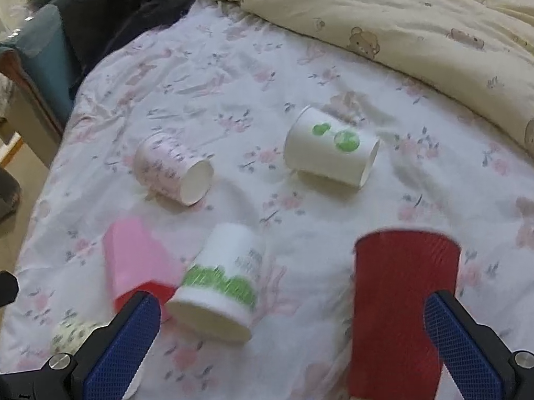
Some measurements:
**Suppose someone stood far beyond both objects, looking straight back toward the camera. Which would be nearer to them, the tall red cup seen at [399, 265] or the pink-patterned cup seen at [166, 166]?
[1] the pink-patterned cup
[2] the tall red cup**
[1] the pink-patterned cup

**If the tall red cup seen at [399, 265] were pushed sideways until it fit snugly against the pink-patterned cup seen at [166, 166], which way would it travel in the photo, left or right?
[1] right
[2] left**
[2] left

**Interpolating halfway from the pink-patterned cup seen at [166, 166] toward the tall red cup seen at [399, 265], is the new point to the right or left of where you started?
[1] left
[2] right**
[2] right

**Suppose the picture is drawn on a screen starting at its bottom row. Which shows up first, the pink-patterned cup seen at [166, 166] or the tall red cup seen at [399, 265]?
[1] the pink-patterned cup
[2] the tall red cup**
[2] the tall red cup

